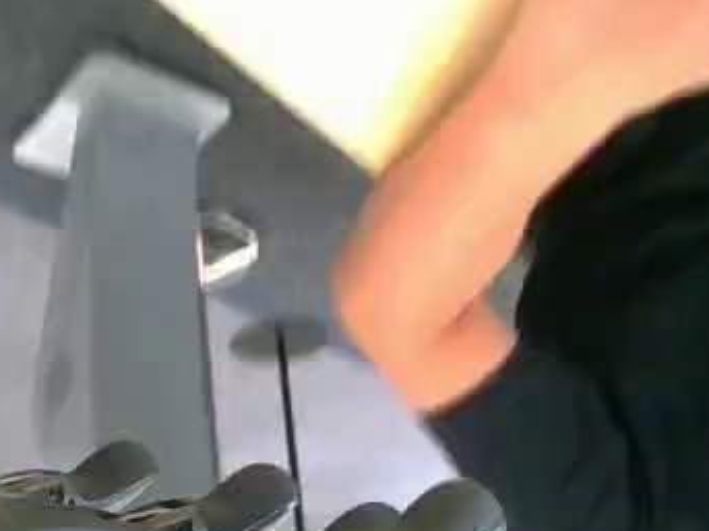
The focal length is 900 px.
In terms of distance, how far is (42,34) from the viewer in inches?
54.18

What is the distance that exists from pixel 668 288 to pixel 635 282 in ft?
0.08

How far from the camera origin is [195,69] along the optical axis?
1.51 metres

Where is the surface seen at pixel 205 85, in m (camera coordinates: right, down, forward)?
(-0.262, -0.313, 1.549)

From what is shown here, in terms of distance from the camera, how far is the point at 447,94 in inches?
19.06

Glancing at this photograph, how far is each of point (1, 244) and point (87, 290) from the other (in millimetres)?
692

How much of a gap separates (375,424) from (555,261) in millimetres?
2606

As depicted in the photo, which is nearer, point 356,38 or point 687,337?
point 356,38

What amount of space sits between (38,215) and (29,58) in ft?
1.52

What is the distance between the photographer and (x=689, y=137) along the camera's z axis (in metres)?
0.73

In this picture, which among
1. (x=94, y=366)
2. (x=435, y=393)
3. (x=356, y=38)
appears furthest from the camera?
(x=94, y=366)

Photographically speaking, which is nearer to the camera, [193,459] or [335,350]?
[193,459]

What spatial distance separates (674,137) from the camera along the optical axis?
29.10 inches

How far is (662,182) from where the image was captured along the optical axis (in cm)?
73.0

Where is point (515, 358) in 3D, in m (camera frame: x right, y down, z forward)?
(0.103, 0.062, 0.606)

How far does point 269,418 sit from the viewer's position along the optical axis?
304.2cm

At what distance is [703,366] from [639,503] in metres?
0.11

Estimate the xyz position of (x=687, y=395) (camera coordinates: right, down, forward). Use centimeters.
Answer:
(24.2, 9.7, 69.7)

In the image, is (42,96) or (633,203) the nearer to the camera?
(633,203)

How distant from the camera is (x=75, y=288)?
1332 mm

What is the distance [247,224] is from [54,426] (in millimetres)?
784

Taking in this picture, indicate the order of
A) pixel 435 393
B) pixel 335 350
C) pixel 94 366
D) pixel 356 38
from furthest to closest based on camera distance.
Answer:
1. pixel 335 350
2. pixel 94 366
3. pixel 435 393
4. pixel 356 38

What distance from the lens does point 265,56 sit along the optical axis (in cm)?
43.4
